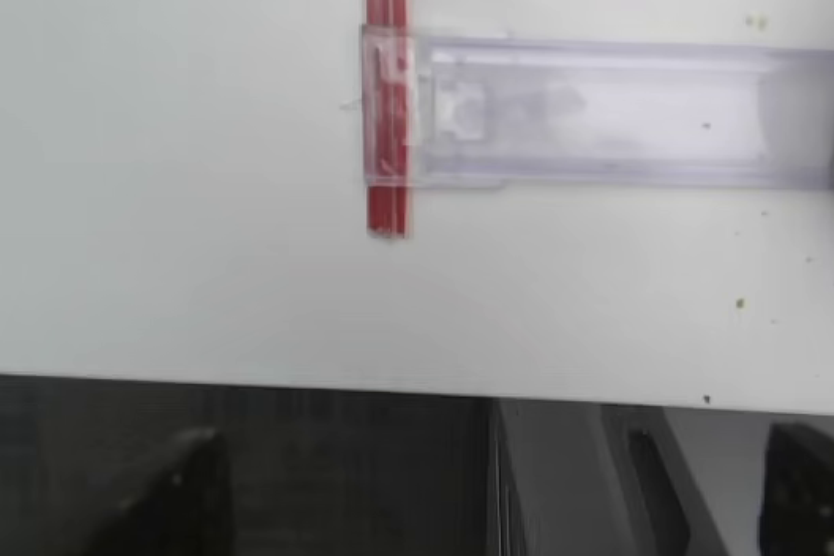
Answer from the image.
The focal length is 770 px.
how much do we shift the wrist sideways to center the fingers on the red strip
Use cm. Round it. Should be 3 centimeters to the left.
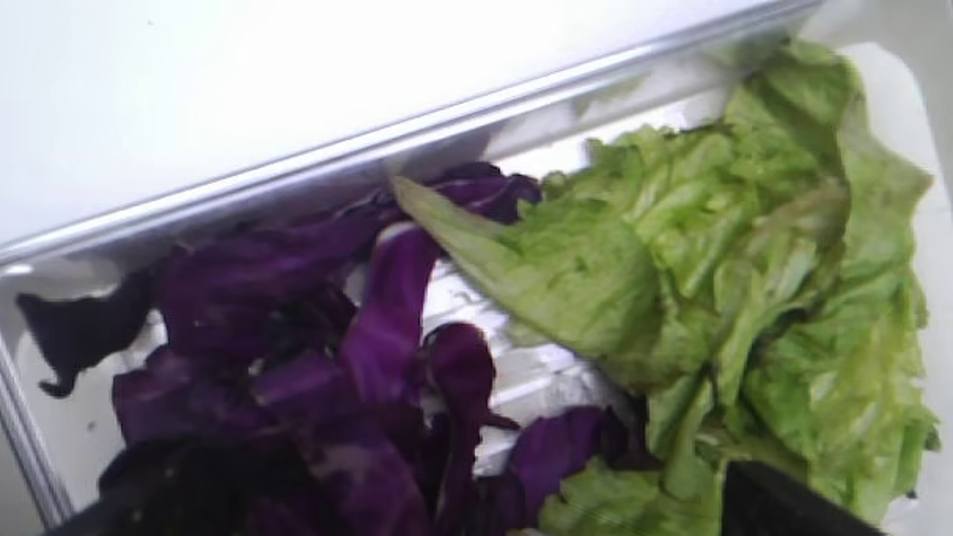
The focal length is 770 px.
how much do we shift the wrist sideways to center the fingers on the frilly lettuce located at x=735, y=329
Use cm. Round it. Should be 6 centimeters to the right.
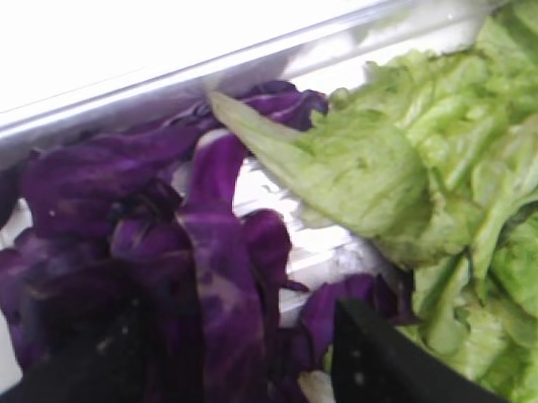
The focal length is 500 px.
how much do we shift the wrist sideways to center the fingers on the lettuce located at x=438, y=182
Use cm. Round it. Should be 5 centimeters to the right.
